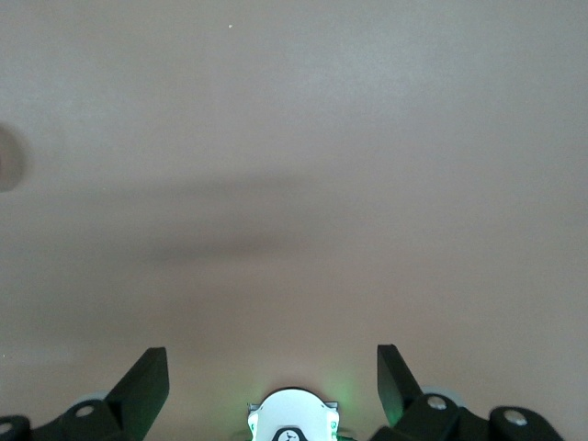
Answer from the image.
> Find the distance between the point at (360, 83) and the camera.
around 22.0 inches
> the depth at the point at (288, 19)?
around 21.1 inches
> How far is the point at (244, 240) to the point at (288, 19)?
around 14.3 inches
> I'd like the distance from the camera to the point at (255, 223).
around 24.7 inches
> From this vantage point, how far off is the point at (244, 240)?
around 25.1 inches
